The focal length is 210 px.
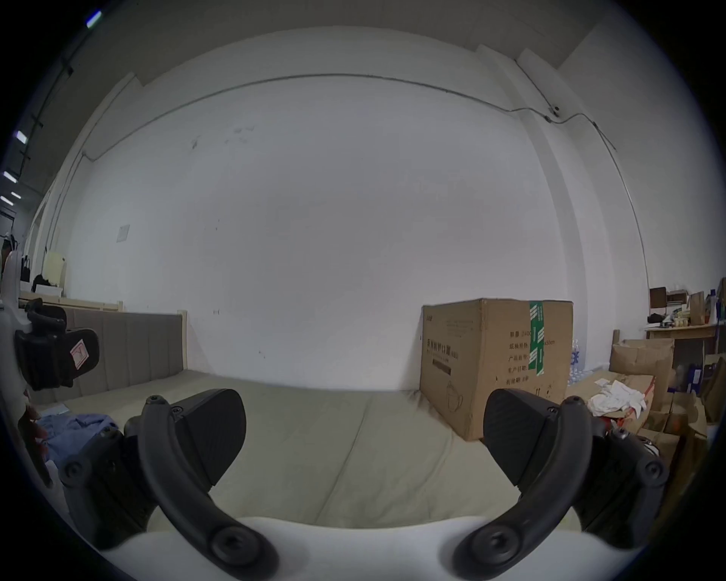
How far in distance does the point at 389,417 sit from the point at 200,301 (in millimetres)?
1290

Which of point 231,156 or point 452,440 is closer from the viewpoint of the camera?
point 452,440

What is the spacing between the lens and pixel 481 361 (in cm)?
59.7

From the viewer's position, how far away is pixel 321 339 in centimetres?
116.0

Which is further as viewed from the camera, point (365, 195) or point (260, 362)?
point (365, 195)

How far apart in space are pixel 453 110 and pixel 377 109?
0.753 meters

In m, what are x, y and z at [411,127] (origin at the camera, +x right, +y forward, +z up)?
(0.383, 1.357, 1.299)

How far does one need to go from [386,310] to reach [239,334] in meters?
0.879

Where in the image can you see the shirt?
[76, 429]

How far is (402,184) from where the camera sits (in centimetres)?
129.0

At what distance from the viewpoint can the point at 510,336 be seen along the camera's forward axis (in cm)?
60.6

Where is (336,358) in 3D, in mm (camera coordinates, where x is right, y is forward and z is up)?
(-148, 1153, -378)

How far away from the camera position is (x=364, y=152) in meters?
1.302

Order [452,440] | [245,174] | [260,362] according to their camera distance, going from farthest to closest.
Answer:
[245,174] > [260,362] > [452,440]

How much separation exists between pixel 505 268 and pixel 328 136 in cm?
158.3

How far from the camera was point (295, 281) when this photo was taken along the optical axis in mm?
1185

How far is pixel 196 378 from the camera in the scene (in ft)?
3.011

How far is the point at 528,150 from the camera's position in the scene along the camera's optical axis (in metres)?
1.433
